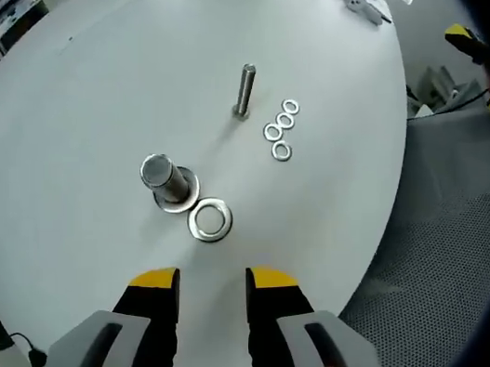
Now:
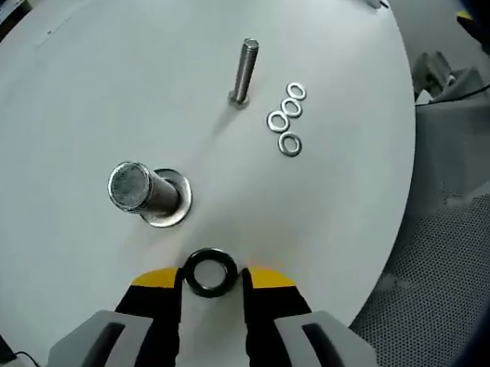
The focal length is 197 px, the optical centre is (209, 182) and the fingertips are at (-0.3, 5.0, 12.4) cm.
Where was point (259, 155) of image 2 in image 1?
[256, 160]
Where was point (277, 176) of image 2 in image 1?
[272, 179]
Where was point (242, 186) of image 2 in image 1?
[240, 184]
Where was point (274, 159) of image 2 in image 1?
[269, 164]
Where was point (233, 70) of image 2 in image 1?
[237, 88]
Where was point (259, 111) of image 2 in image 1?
[258, 122]
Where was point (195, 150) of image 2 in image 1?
[203, 152]
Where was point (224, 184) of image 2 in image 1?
[226, 182]
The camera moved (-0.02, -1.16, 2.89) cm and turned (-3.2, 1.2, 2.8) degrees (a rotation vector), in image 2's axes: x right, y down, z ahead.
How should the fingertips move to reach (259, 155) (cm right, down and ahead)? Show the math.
Match in image 1: (256, 160)
Lens distortion: small
Without the rotation = (256, 160) rotated by (3.2, -1.2, -2.8) degrees = (251, 147)
Disparity in x = 251 - 259 = -8 px, too small to triangulate
Estimated depth ≈ 13.6 cm
Right of the camera ≈ 3.6 cm
Down from the camera ≈ -1.9 cm
From the fingertips = (right, down, depth) - fingertips = (3.6, -1.9, 13.6) - (-0.3, 5.0, 12.4) = (3.9, -6.9, 1.2) cm
Between the fingers? no
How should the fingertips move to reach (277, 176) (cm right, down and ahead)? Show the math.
Match in image 1: (272, 179)
Lens distortion: too large to triangulate
Estimated depth ≈ 13.3 cm
Right of the camera ≈ 4.8 cm
Down from the camera ≈ -0.4 cm
From the fingertips = (right, down, depth) - fingertips = (4.8, -0.4, 13.3) - (-0.3, 5.0, 12.4) = (5.1, -5.4, 0.9) cm
Between the fingers? no
